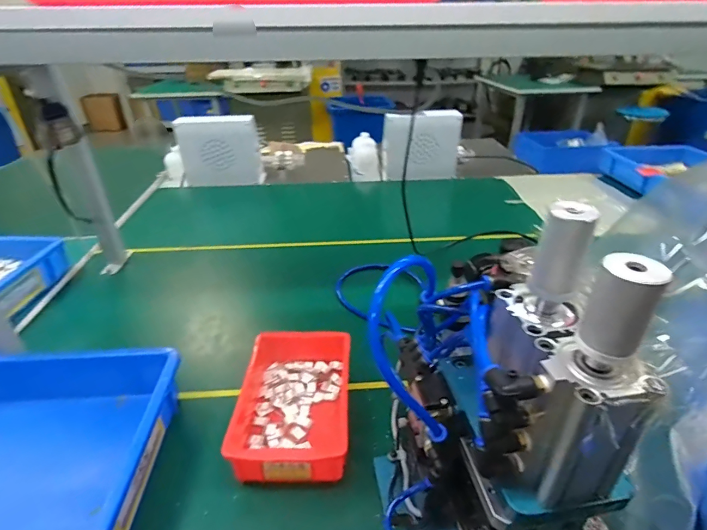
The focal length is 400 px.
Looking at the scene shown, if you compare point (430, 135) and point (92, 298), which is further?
point (430, 135)

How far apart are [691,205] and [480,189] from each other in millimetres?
500

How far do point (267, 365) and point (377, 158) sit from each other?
84.9cm

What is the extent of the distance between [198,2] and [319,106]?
7.130 ft

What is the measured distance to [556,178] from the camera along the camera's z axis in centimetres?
113.2

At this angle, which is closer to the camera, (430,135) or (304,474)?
(304,474)

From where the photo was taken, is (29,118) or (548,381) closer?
(548,381)

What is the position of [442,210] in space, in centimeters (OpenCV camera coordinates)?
(26.6, -16.3, 121.7)

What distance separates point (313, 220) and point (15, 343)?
0.82 meters

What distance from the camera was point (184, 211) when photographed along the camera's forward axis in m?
1.05

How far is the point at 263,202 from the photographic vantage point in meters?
1.19

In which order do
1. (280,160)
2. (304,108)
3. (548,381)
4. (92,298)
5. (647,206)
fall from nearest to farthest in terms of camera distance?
(548,381)
(92,298)
(647,206)
(280,160)
(304,108)

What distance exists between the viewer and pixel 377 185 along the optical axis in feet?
4.08

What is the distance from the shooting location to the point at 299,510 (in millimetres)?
426

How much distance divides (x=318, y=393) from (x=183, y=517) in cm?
20.2

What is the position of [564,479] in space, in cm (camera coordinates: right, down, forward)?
(13.1, 13.3, 25.1)

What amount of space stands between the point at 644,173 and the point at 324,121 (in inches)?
70.45

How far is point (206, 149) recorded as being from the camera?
1.16 meters

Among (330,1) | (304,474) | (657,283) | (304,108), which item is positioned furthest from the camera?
(304,108)

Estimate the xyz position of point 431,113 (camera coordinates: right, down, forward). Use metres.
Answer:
(0.214, -0.417, 1.113)

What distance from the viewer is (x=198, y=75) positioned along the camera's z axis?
2.40 metres

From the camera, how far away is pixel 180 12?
397 millimetres

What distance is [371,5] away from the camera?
1.307 ft
